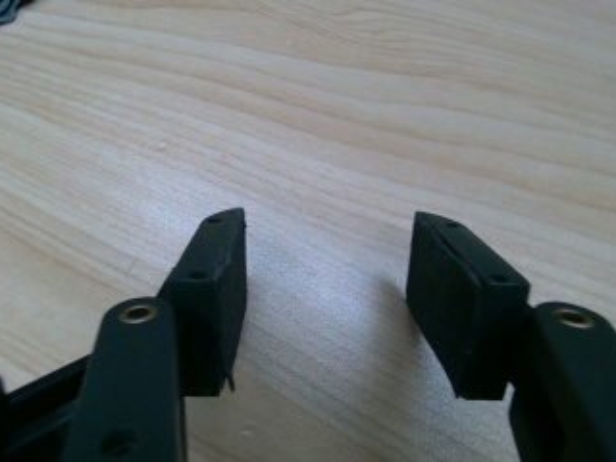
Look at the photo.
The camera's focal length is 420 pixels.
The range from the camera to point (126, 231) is 11 cm.
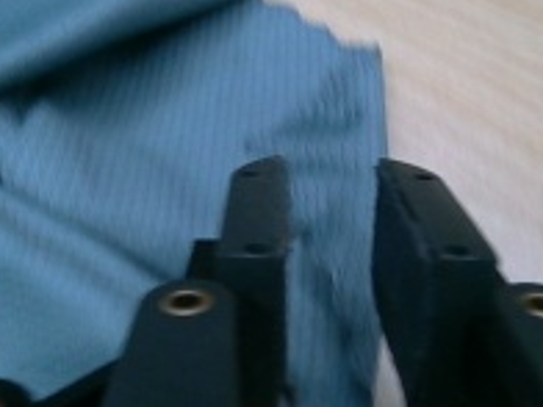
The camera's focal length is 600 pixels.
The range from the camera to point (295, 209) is 13 cm.
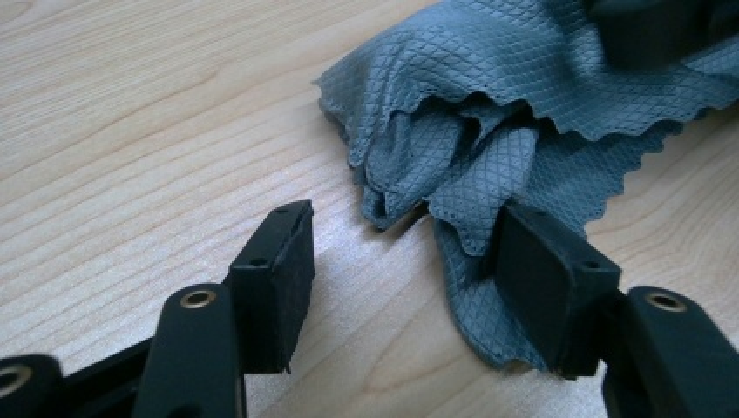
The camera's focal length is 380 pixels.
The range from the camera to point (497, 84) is 9 cm.
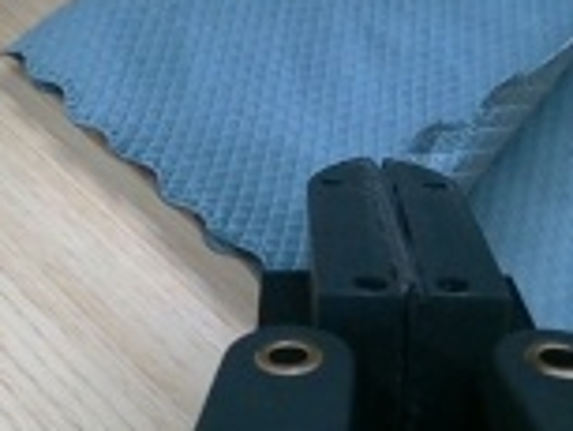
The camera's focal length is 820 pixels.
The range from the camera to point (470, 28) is 17 cm.
